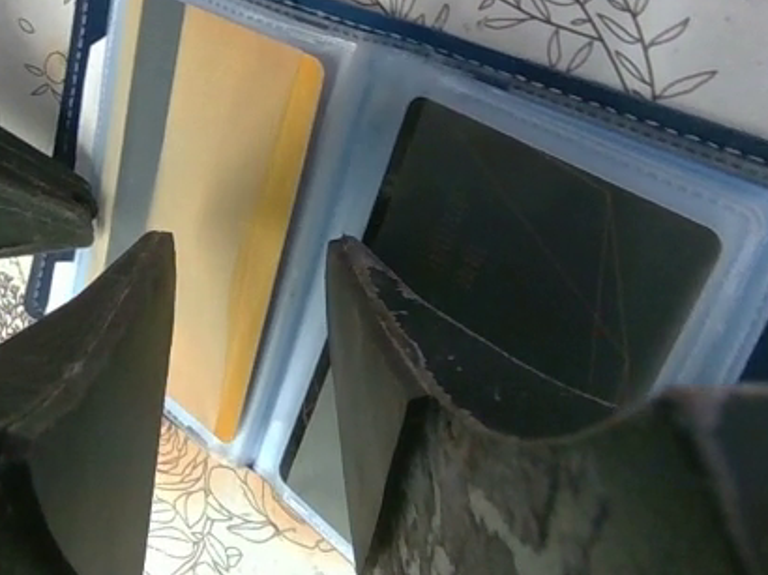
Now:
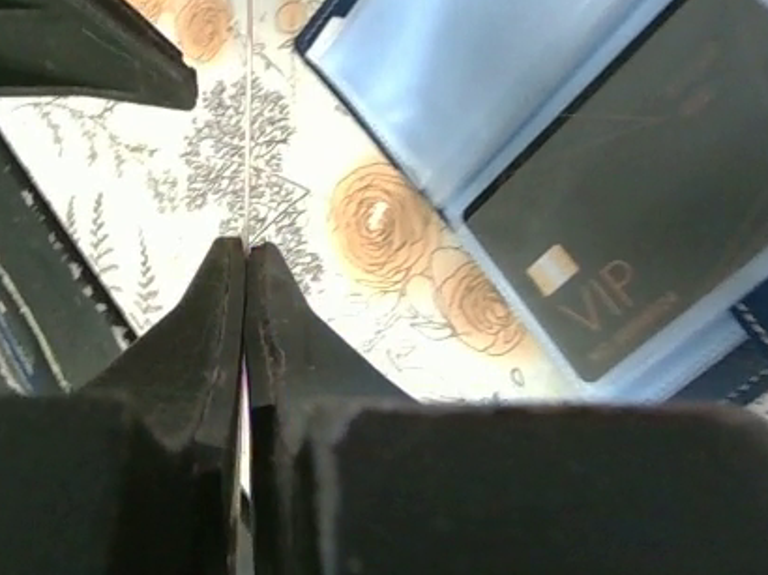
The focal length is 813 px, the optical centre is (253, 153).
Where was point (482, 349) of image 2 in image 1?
[310, 545]
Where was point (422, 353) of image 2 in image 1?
[249, 559]
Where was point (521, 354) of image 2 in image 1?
hidden
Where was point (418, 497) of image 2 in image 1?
on the gripper
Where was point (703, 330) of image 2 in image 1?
hidden
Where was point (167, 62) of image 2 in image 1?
moved
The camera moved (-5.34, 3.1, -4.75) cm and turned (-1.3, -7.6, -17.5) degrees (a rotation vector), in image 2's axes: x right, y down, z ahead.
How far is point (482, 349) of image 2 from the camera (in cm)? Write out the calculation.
Same point in image 1: (310, 545)
Lens distortion: small
Without the rotation = (310, 545) rotated by (1.3, 7.6, 17.5) degrees = (298, 541)
Parallax in y = 541 − 349 = 192 px
Pixels from centre = 541 − 153 = 388 px
Depth = (focal length × move down − pixels from centre × move ahead) ÷ parallax = (813 × 3.1 − 388 × (-4.75)) ÷ 192 = (2520.3 − (-1843)) ÷ 192 = 4363.3 ÷ 192 = 22.7 cm
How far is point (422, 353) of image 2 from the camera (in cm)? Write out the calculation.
Same point in image 1: (249, 559)
Lens distortion: small
Without the rotation = (249, 559) rotated by (1.3, 7.6, 17.5) degrees = (237, 532)
Parallax in x = 237 − 422 = -185 px
Pixels from centre = 237 − 253 = -16 px
Depth = (focal length × move right − pixels from centre × move ahead) ÷ parallax = (813 × (-5.34) − (-16) × (-4.75)) ÷ (-185) = (-4341.42 − 76) ÷ (-185) = -4417.42 ÷ (-185) = 23.9 cm
